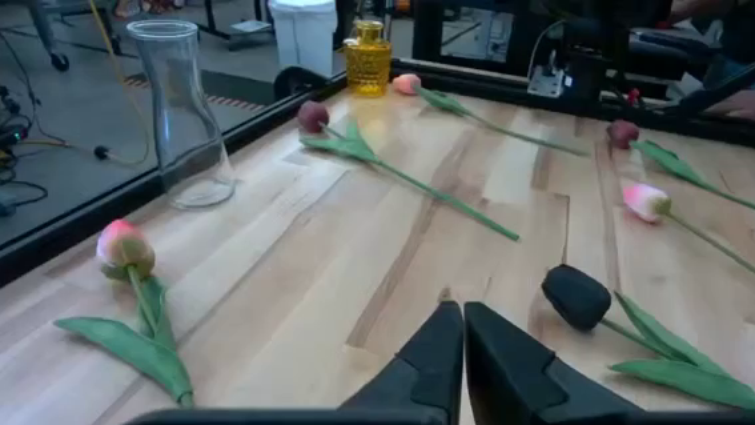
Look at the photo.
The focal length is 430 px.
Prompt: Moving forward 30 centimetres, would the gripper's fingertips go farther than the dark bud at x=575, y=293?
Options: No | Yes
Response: Yes

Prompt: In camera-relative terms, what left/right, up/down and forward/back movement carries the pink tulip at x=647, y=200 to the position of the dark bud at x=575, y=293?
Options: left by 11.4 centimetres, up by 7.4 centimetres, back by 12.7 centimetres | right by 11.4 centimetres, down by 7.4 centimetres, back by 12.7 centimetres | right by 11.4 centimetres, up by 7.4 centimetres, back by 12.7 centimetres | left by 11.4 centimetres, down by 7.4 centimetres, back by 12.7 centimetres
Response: left by 11.4 centimetres, down by 7.4 centimetres, back by 12.7 centimetres

